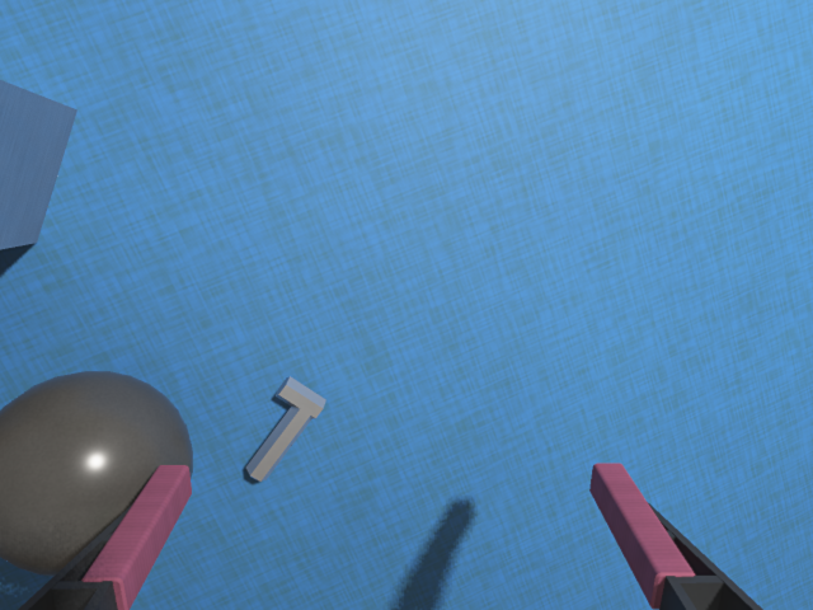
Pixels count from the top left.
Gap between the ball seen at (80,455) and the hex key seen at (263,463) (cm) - 2.2 centimetres
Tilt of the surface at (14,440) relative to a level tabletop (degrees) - 49°
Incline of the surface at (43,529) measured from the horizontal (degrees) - 7°
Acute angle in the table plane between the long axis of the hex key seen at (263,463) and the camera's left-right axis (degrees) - 52°
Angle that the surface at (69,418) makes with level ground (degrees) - 50°
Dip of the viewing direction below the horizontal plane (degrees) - 74°
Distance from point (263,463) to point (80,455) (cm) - 6.6 centimetres
